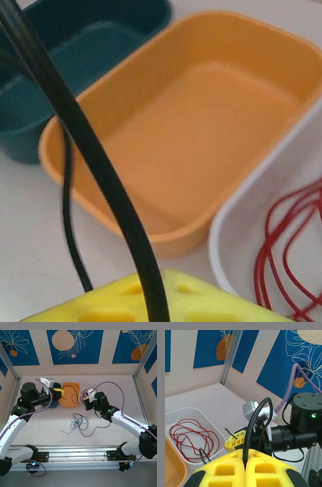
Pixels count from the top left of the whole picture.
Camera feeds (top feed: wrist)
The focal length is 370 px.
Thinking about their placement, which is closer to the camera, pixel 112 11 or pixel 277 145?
pixel 277 145

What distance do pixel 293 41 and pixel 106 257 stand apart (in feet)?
0.835

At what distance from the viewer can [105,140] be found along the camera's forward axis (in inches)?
14.59

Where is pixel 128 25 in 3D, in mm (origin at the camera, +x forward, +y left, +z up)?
(471, 41, 173)

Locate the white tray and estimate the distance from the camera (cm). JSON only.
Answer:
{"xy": [280, 185], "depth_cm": 30.8}

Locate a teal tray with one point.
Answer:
[53,52]

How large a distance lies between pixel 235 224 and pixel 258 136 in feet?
0.392

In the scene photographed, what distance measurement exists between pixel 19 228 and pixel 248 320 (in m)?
0.305

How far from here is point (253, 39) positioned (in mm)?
372

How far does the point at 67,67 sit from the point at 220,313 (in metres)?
0.427

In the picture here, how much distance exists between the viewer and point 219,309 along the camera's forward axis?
0.237 ft

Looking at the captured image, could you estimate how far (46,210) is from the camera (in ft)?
1.125

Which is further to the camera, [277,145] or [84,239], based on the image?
[84,239]

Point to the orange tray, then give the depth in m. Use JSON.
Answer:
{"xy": [204, 118], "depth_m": 0.379}

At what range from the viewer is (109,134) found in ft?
1.222

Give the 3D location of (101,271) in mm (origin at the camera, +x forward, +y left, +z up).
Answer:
(303, 49, -90)

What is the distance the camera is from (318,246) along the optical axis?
290 millimetres

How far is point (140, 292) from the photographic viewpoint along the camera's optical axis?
0.081m

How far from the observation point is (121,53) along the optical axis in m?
0.455

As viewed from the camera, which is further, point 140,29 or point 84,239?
point 140,29
